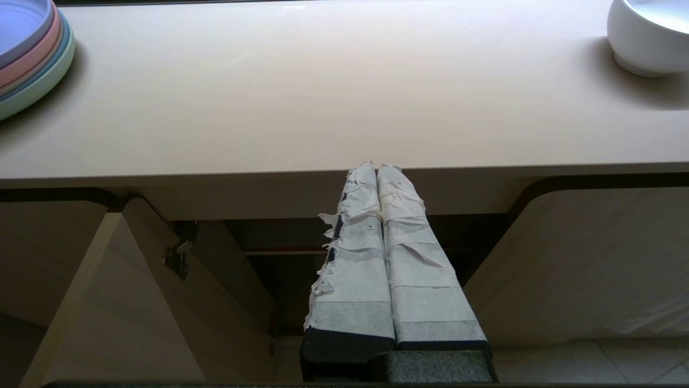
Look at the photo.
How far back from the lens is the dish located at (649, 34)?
Roughly 313 millimetres
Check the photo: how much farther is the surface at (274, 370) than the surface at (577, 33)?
Roughly 494 millimetres
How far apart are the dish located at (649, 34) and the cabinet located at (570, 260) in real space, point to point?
Roughly 267 millimetres
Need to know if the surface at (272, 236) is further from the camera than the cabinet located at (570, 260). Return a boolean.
True
